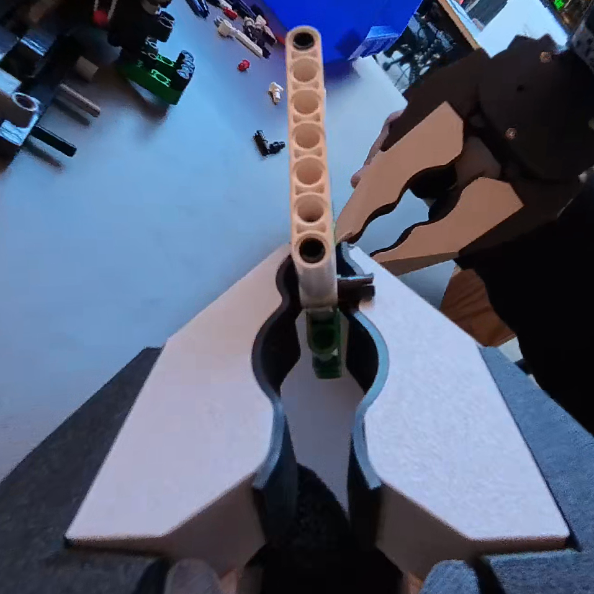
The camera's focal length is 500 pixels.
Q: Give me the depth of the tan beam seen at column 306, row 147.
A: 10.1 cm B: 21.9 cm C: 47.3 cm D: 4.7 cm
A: A
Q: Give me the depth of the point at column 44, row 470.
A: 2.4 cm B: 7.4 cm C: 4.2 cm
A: B
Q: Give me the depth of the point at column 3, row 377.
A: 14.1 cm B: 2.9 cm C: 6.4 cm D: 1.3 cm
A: A
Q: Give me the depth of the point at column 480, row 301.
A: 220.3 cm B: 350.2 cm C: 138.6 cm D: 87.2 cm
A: D
